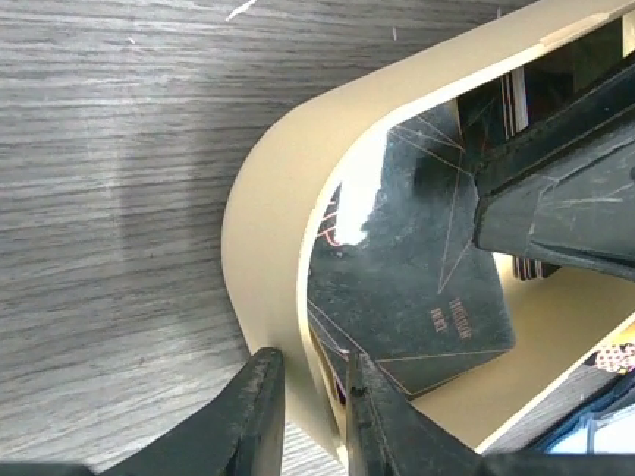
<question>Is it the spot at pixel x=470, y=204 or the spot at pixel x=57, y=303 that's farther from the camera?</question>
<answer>the spot at pixel x=470, y=204</answer>
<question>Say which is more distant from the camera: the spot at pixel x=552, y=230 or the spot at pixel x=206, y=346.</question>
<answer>the spot at pixel x=206, y=346</answer>
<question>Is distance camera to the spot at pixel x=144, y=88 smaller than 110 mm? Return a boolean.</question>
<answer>false</answer>
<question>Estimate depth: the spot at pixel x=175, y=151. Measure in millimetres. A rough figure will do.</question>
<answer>about 149 mm</answer>
